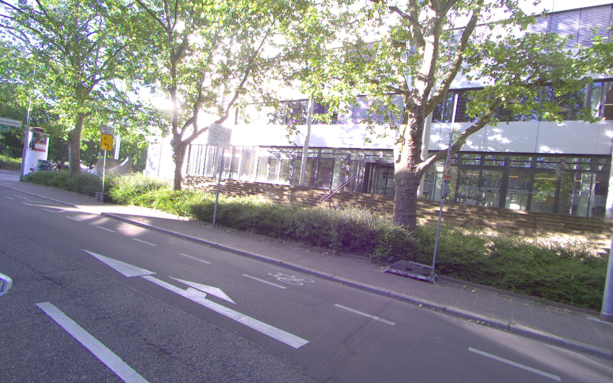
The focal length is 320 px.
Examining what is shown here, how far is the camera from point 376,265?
8.07 metres

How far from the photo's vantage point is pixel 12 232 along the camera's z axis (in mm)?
6860

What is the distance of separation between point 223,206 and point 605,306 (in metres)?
10.9

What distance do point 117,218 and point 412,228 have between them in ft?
33.2

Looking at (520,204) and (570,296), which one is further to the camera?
(520,204)

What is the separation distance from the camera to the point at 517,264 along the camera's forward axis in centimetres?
725

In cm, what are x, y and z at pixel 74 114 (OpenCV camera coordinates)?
(-1347, -474, 1820)

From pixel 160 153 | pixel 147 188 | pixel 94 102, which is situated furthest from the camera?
pixel 160 153

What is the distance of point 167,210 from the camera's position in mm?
13122

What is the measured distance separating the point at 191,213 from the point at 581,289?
38.7 feet

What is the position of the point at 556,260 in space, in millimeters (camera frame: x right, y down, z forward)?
(5733, 1350, 7280)

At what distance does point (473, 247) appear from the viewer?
7709 millimetres

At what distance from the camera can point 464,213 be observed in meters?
14.6

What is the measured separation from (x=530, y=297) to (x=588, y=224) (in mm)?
8954

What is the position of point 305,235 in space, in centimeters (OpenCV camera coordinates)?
(-7, 99, 916)

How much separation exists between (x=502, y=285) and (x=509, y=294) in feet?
0.89

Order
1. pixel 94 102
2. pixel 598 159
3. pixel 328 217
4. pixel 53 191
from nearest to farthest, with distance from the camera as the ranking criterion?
pixel 328 217 < pixel 598 159 < pixel 53 191 < pixel 94 102

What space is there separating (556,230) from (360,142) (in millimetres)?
12993

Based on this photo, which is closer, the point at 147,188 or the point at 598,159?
the point at 147,188

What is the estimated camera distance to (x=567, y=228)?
1239 cm

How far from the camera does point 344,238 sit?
8856mm

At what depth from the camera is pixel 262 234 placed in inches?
414

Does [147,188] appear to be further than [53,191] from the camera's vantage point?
No
